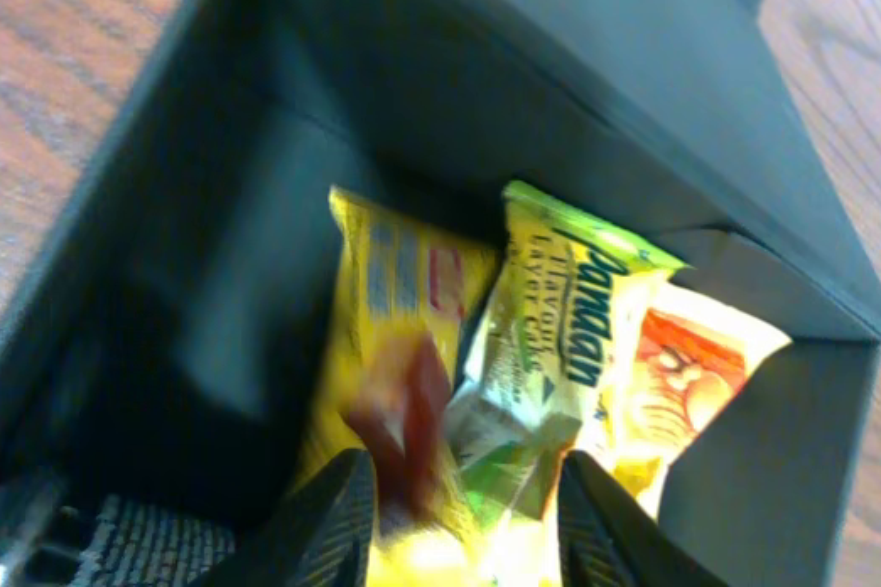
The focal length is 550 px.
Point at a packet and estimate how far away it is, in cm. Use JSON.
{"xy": [583, 275], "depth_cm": 14.5}
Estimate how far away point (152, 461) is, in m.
0.138
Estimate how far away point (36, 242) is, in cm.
13.0
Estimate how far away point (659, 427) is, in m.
0.164
